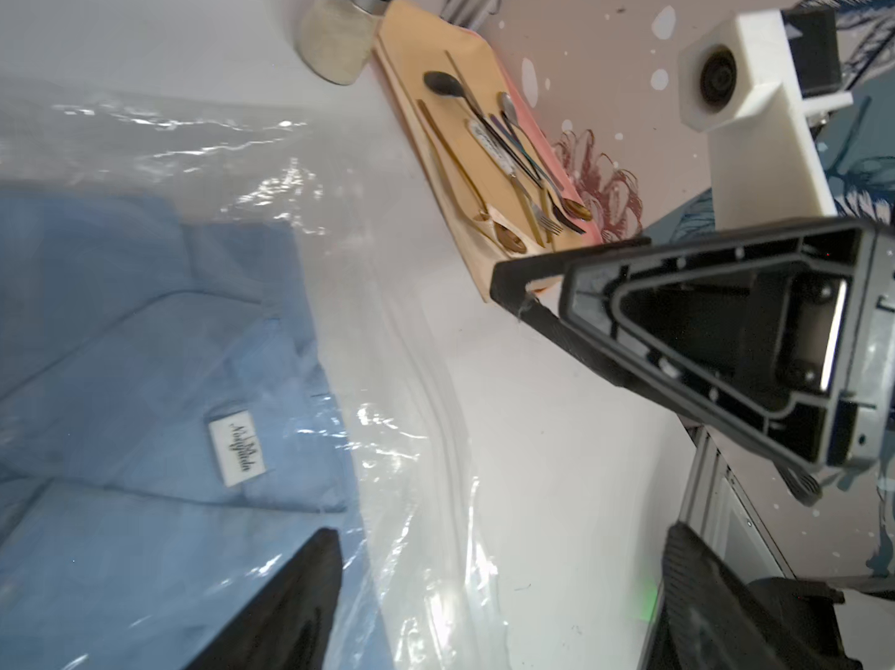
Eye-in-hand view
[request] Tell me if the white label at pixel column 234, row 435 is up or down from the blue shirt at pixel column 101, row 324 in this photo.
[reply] Down.
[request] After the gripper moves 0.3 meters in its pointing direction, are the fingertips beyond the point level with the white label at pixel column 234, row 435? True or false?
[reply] True.
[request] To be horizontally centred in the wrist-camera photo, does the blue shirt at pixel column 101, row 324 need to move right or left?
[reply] Right.
